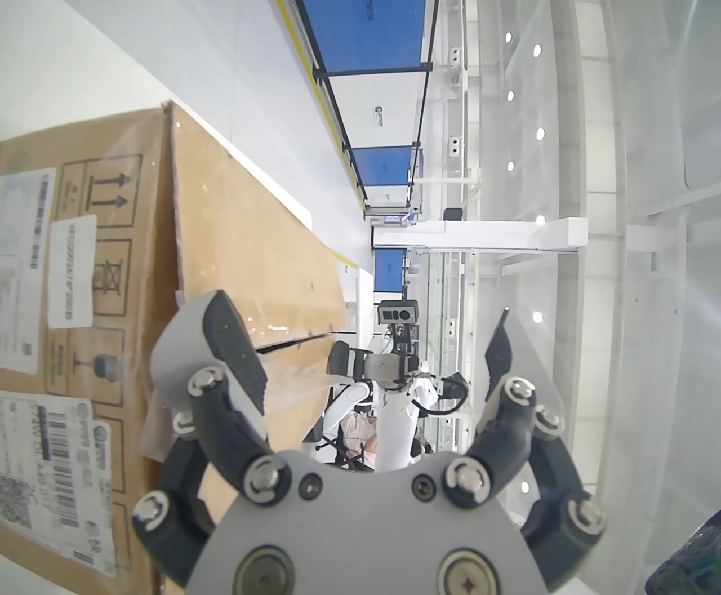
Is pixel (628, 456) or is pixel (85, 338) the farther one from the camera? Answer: pixel (628, 456)
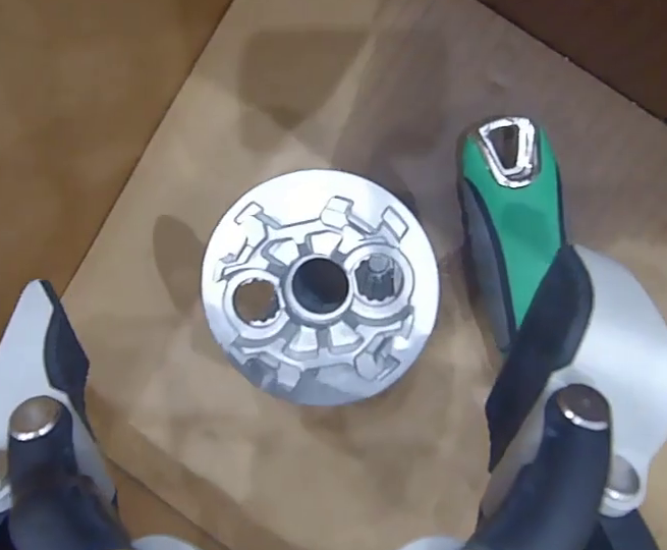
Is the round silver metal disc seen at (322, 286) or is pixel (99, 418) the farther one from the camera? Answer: pixel (99, 418)
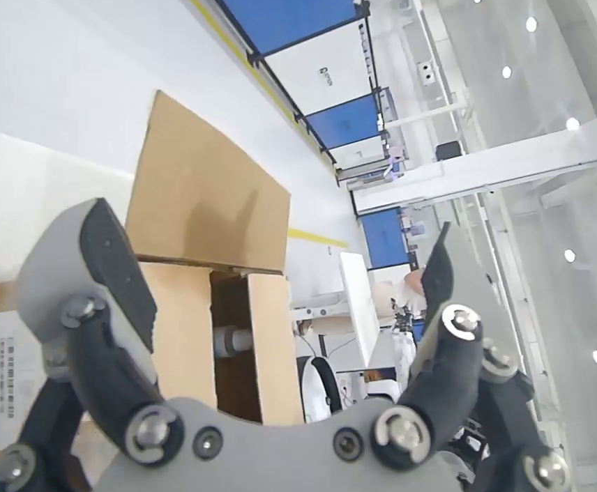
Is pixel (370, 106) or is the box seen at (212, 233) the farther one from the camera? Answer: pixel (370, 106)
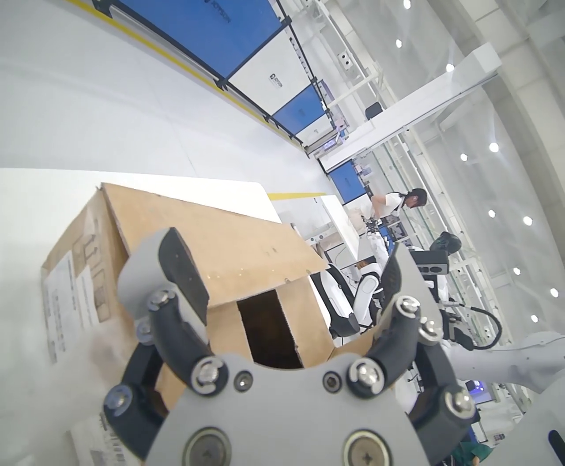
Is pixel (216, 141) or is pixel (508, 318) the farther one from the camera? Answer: pixel (508, 318)
